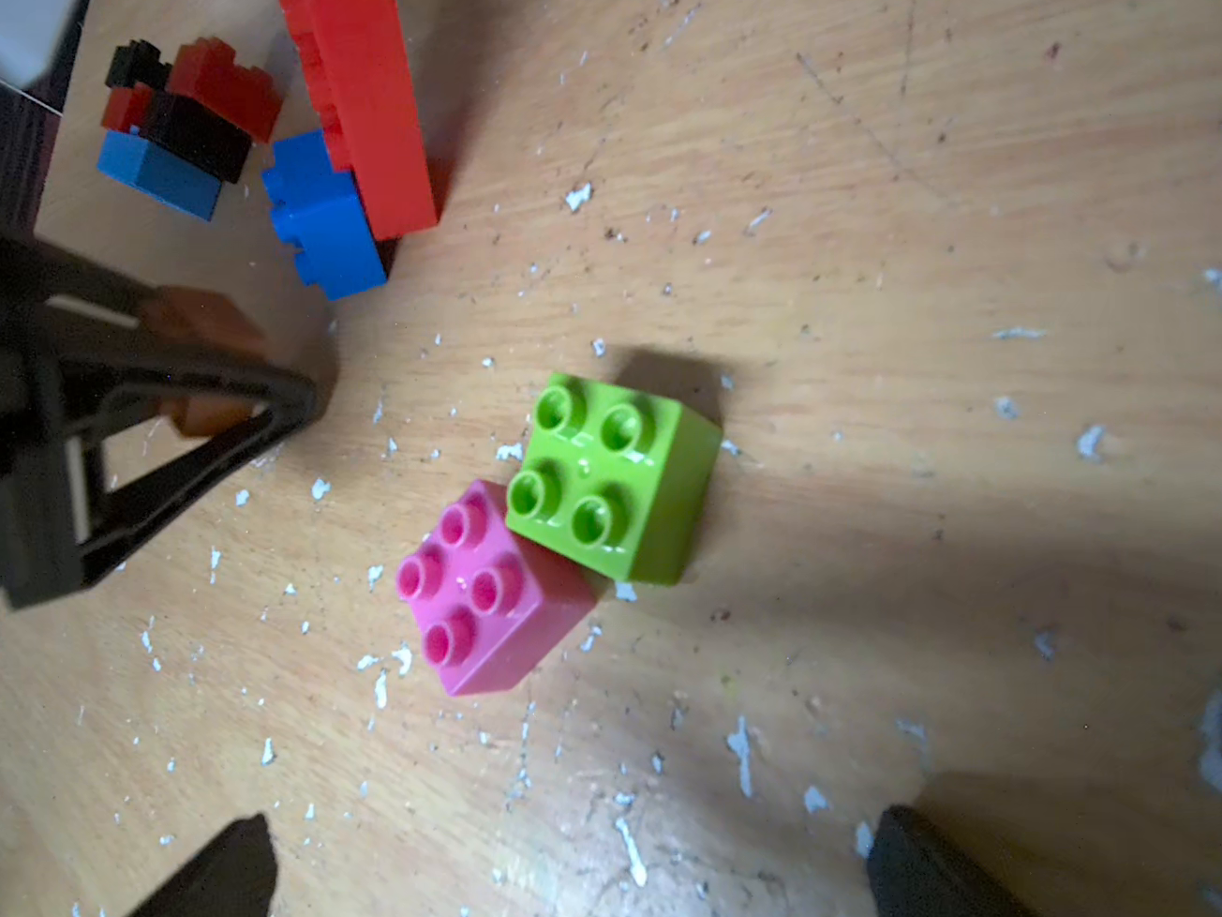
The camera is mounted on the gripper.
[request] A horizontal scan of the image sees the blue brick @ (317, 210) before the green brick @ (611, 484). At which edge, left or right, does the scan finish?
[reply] Right.
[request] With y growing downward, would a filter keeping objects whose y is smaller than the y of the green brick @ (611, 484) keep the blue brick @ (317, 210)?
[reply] Yes.
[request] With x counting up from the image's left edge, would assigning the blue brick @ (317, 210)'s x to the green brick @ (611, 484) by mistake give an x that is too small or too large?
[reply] Too small.
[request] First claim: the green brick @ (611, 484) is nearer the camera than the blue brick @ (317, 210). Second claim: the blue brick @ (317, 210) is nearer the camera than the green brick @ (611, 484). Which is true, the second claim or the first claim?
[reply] The first claim.
